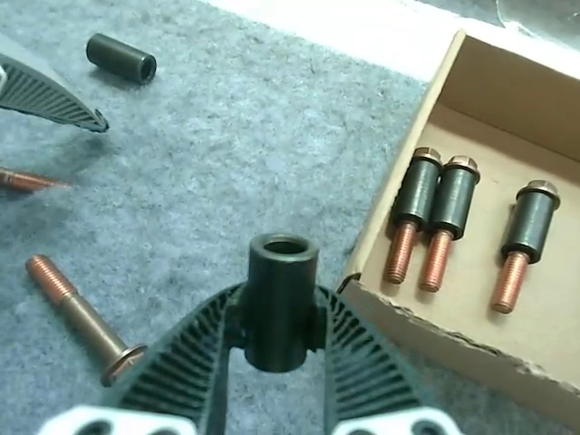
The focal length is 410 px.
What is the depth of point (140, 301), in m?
0.184
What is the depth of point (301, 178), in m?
0.222
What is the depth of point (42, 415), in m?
0.160
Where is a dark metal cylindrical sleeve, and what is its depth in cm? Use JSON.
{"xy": [121, 59], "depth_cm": 22.8}
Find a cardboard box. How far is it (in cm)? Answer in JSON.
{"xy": [498, 108], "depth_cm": 24.0}
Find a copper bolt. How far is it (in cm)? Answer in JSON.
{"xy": [118, 357], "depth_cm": 16.3}
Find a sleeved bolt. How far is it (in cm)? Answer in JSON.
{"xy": [538, 198], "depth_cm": 20.9}
